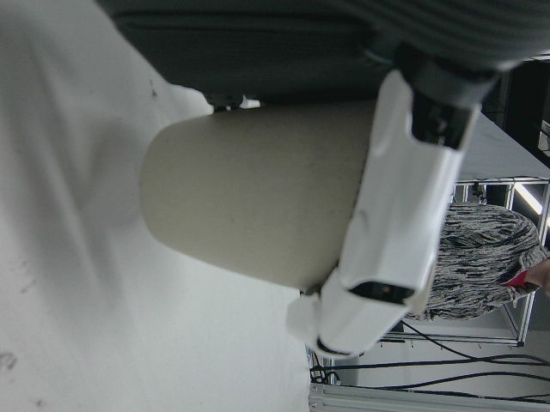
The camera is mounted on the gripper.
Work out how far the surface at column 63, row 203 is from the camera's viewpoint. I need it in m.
0.147
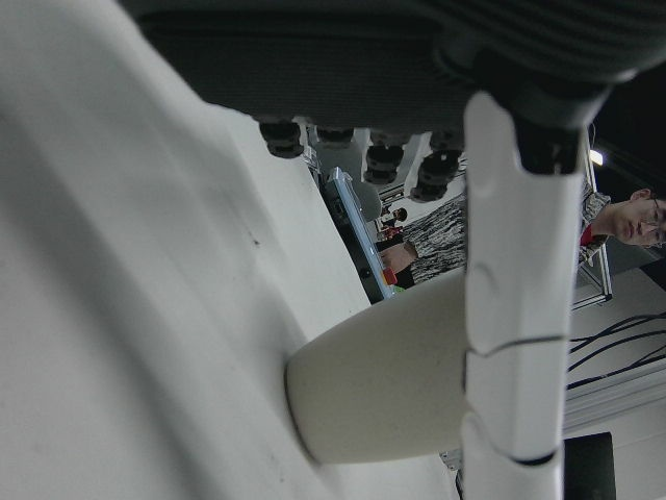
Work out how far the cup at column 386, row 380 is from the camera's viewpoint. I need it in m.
0.191
